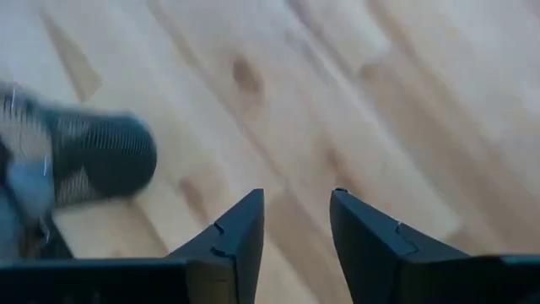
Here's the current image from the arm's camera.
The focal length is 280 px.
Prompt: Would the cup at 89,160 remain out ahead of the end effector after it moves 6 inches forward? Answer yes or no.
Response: No.

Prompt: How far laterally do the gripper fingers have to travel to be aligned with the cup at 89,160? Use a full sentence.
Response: The left/right displacement of the cup at 89,160 relative to the tool tip is 5 inches to the left.

